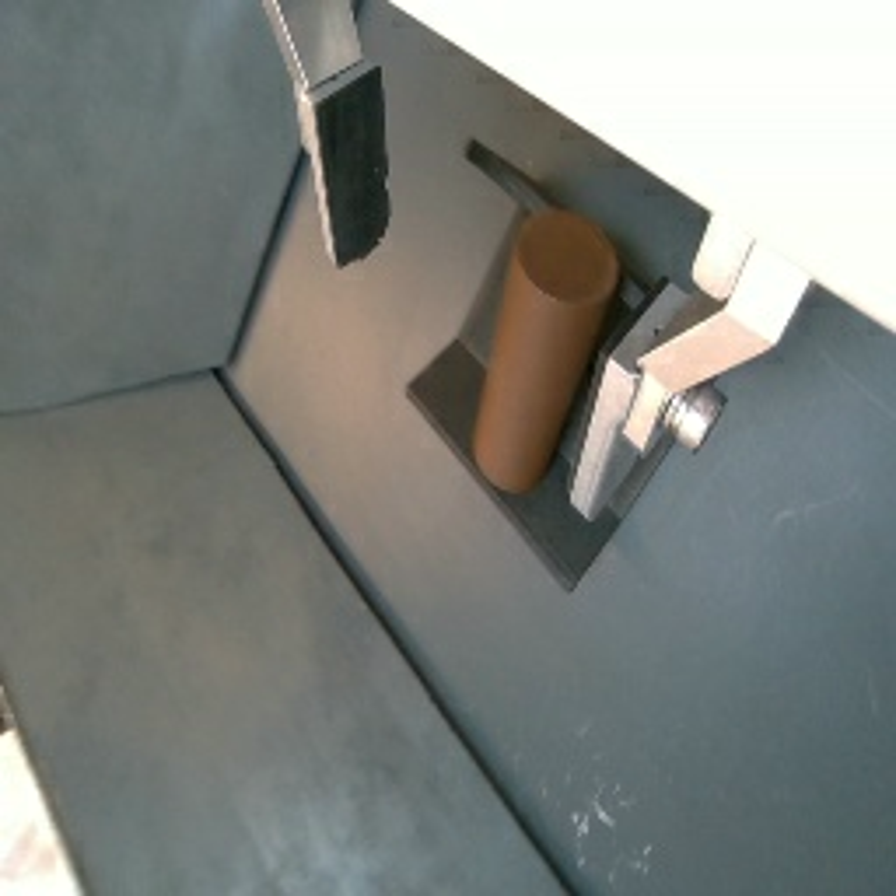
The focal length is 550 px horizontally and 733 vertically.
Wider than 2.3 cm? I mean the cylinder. yes
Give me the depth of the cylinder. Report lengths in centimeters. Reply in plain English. The cylinder is at a depth of 20.0 cm.
